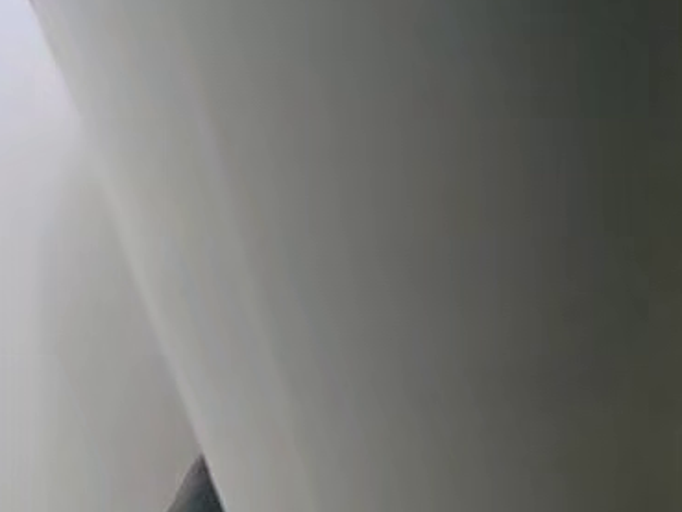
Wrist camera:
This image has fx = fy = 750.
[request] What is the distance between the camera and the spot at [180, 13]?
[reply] 4.9 centimetres.
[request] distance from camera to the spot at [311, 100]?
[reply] 4.8 centimetres.
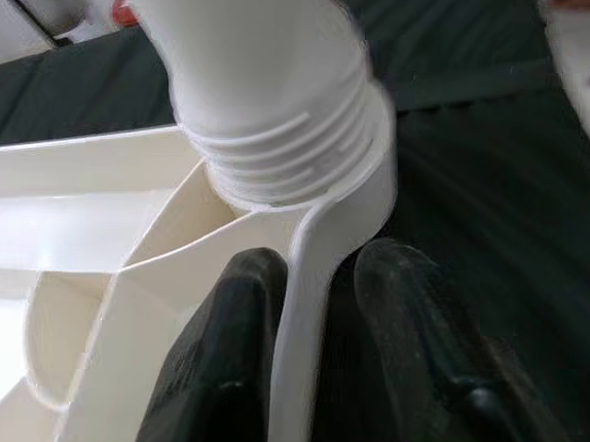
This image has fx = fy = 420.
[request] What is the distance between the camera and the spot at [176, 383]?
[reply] 6.0 centimetres.
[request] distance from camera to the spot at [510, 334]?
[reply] 12.5 centimetres.
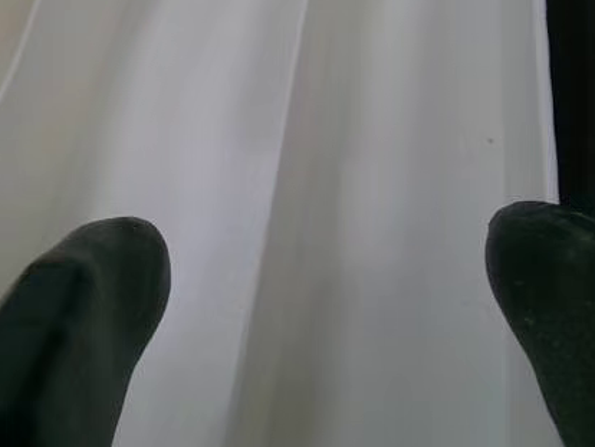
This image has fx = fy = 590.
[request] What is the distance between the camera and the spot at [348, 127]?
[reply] 17.4 centimetres.
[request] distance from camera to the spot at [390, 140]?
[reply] 17.0 centimetres.
